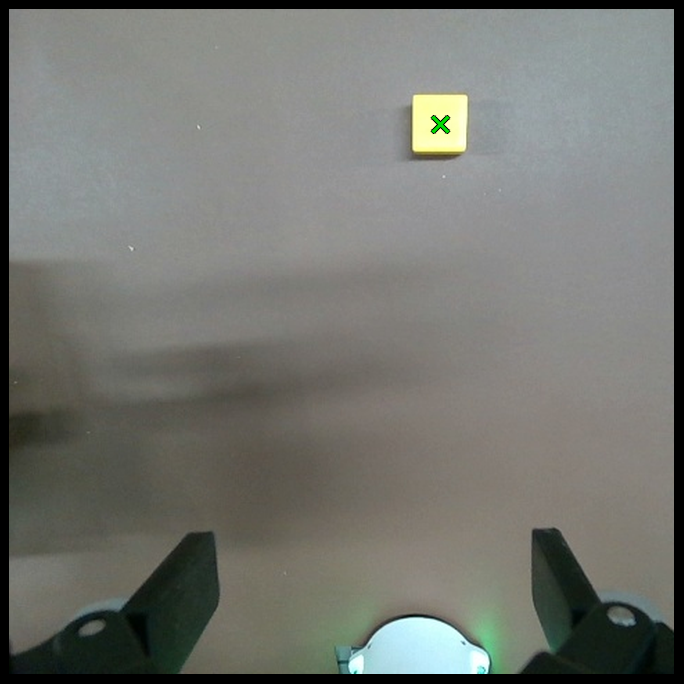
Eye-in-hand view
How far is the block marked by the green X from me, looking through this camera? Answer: About 497 millimetres
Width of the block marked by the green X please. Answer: About 53 millimetres
